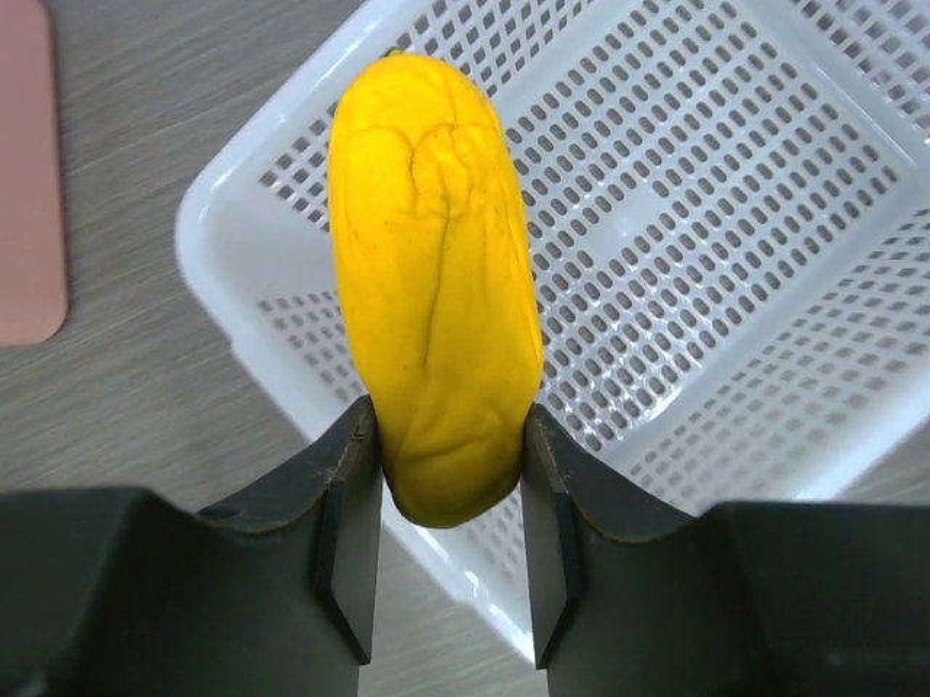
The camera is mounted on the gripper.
the long yellow fake fruit near [438, 278] overall length - 0.110 m.
lens-to-pink compartment tray near [26, 174] distance - 0.345 m.
width of the long yellow fake fruit near [438, 278] in scene - 0.044 m.
which nearer the white basket near [727, 218] or the long yellow fake fruit near [438, 278] - The long yellow fake fruit.
